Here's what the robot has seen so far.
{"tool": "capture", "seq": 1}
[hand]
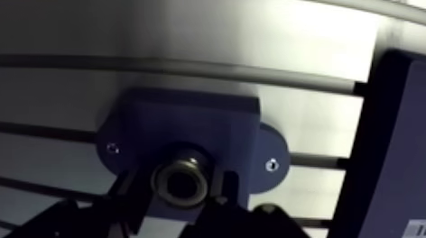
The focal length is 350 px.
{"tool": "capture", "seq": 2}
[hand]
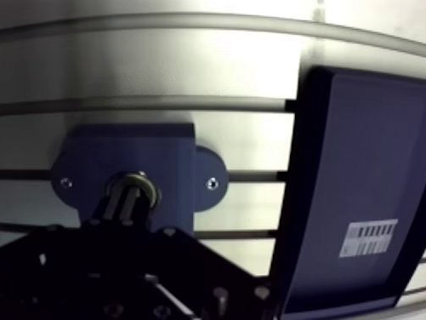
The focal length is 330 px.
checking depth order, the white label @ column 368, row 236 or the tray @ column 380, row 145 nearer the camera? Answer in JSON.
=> {"value": "tray"}
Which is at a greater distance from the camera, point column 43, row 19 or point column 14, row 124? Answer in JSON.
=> {"value": "point column 14, row 124"}
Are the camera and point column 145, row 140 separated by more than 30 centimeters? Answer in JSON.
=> {"value": false}
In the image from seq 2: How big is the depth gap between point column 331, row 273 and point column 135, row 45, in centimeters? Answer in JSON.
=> {"value_cm": 8.2}
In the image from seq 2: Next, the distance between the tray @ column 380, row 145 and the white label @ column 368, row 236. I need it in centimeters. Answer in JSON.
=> {"value_cm": 8.2}
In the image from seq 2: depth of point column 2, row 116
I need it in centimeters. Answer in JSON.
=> {"value_cm": 18.6}
